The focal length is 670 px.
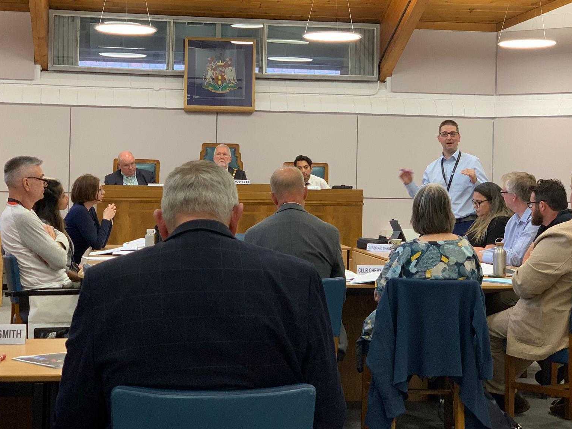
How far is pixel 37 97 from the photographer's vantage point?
9.15 meters

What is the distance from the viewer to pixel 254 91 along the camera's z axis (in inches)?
368

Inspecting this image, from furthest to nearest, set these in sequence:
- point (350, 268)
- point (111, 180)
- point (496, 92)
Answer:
point (496, 92)
point (111, 180)
point (350, 268)

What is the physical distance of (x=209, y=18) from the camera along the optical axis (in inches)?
367

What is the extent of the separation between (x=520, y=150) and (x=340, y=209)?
3808mm

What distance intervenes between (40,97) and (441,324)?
25.3ft

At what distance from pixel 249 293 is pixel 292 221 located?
2.00 metres

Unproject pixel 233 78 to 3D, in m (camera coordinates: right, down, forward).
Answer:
(-0.71, -1.86, 9.24)

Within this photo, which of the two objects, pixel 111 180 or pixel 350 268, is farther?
pixel 111 180

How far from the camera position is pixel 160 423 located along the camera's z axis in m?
1.31

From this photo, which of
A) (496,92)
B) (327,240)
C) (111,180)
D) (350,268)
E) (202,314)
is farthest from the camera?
(496,92)

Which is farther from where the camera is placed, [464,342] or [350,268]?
[350,268]

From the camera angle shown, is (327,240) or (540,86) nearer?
(327,240)

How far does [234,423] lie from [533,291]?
2.29 meters

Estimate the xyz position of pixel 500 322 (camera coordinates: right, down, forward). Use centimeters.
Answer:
(114, 57, 356)

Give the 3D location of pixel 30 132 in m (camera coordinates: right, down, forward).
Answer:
(-3.42, -1.11, 9.13)

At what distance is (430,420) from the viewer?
3774mm

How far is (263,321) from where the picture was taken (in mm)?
1416

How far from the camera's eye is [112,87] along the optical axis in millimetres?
9275

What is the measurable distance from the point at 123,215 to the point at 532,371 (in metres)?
3.85

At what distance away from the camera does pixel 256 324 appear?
141cm

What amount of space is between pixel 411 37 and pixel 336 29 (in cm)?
108

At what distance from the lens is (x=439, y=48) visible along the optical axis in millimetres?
9562
